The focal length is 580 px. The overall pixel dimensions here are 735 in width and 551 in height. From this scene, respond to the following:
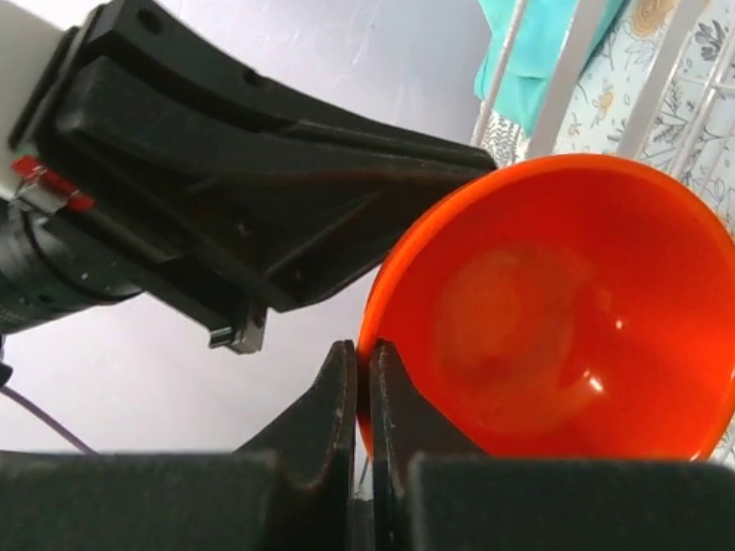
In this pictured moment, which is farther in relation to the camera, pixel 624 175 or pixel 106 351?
pixel 106 351

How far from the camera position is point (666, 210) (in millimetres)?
151

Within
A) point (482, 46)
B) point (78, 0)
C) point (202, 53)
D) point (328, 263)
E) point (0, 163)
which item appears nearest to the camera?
point (0, 163)

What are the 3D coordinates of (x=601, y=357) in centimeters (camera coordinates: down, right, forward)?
(2.6, 7.5, 18.3)

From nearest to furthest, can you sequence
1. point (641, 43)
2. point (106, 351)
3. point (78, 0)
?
point (641, 43) < point (78, 0) < point (106, 351)

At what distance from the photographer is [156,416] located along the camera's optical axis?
0.808 m

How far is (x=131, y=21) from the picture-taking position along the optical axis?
15.5 cm

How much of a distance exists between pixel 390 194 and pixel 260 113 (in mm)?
45

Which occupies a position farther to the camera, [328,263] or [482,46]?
[482,46]

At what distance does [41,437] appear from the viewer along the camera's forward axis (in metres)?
0.780

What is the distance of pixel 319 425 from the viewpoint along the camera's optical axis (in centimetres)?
8.9

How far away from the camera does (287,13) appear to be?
617 mm

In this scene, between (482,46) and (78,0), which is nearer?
(78,0)

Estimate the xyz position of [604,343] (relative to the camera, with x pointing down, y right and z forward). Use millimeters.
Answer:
(22, 76, 183)

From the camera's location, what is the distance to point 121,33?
151mm

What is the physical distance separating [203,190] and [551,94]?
7.90 inches

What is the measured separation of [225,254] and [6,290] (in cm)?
9.0

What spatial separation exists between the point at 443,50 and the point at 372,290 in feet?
1.931

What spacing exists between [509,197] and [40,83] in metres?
0.130

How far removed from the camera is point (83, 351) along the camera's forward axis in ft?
2.450

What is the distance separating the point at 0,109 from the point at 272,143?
0.068 m

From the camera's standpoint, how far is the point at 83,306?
21.1 centimetres

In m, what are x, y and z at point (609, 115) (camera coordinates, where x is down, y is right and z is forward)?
(-0.117, 0.176, 0.418)
